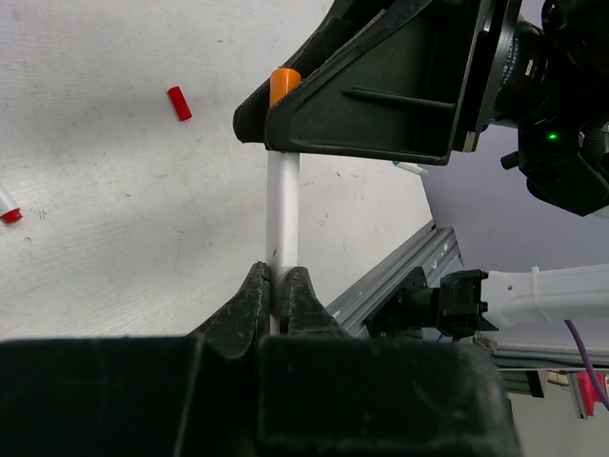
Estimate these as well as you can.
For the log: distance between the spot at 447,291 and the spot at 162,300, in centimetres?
Roughly 39.1 cm.
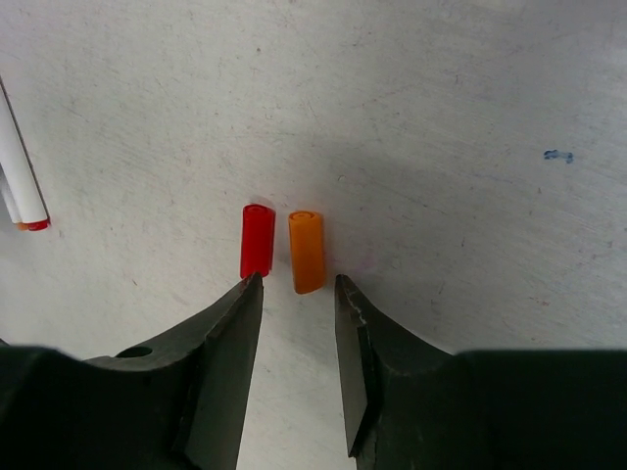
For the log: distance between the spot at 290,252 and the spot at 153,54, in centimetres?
Roughly 9.6 cm.
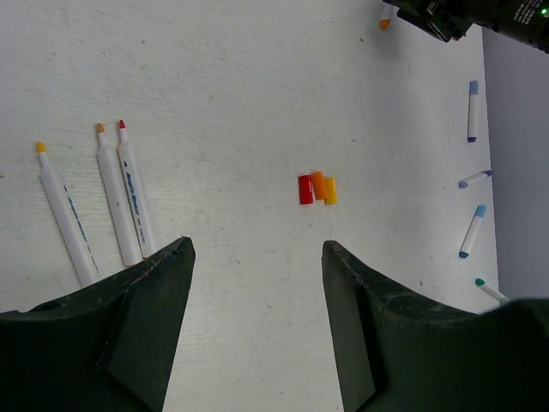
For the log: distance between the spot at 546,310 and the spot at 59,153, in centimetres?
Roughly 27.0 cm.
